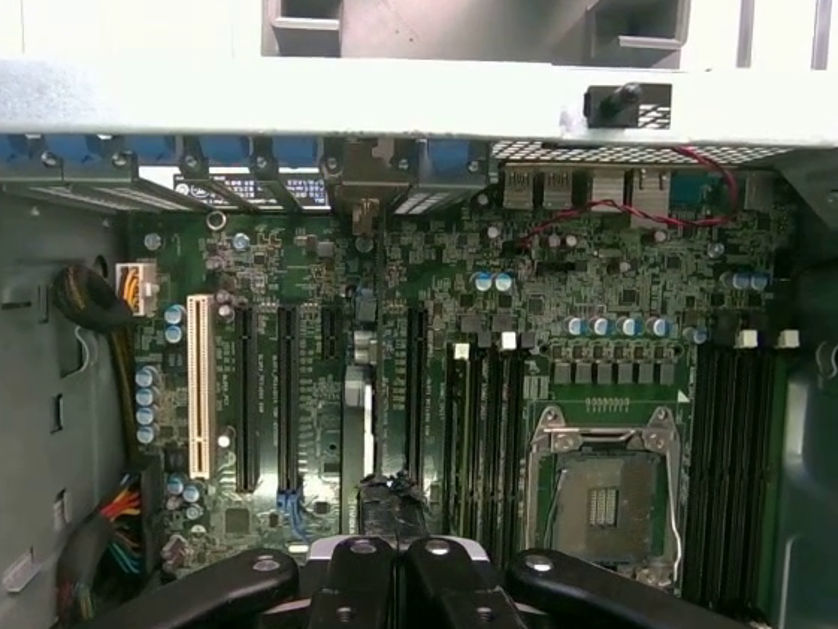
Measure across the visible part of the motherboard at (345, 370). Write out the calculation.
Real size ≈ 27.2 cm
Endpoints: (138, 366), (695, 379)
Size in the image = √((695 - 138)² + (379 - 366)²) = 557 px
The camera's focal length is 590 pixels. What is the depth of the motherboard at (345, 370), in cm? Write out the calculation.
Distance = focal length · real size / size in the image = 590 · 27.2 / 557 = 28.8 cm
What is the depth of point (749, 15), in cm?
29.3
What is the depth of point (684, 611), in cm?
8.6
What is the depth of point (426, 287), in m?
0.283
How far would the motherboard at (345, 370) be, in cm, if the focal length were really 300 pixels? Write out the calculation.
Distance = focal length · real size / size in the image = 300 · 27.2 / 557 = 14.6 cm
